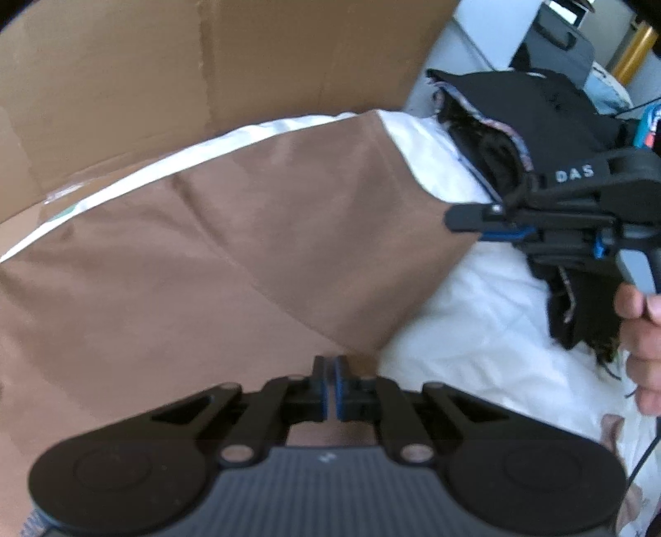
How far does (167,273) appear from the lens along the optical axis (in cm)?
17.7

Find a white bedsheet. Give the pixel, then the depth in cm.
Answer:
(488, 313), 19.9 cm

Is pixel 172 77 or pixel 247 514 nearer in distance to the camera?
pixel 247 514

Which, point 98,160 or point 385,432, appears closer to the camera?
point 385,432

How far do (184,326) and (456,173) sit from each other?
0.273 m

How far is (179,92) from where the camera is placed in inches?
8.05

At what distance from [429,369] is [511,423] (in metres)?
0.116

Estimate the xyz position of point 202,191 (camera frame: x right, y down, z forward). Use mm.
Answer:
(-93, -73, 206)

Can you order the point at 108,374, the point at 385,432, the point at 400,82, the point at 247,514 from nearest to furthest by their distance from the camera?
1. the point at 247,514
2. the point at 385,432
3. the point at 108,374
4. the point at 400,82

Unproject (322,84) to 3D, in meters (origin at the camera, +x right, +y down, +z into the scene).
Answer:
(-0.006, -0.201, 0.254)

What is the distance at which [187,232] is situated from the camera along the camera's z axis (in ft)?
0.625

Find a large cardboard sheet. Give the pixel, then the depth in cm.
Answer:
[173,78], 19.0 cm

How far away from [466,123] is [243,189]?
23.4 centimetres

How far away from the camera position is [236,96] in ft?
0.761

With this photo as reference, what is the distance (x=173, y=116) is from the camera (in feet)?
0.728

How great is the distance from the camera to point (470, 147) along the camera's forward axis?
0.267m

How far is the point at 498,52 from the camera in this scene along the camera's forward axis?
26.4cm

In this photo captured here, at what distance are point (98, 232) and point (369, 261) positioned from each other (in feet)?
0.651

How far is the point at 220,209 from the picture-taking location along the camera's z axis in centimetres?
20.3

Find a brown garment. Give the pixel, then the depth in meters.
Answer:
(256, 256), 0.193 meters
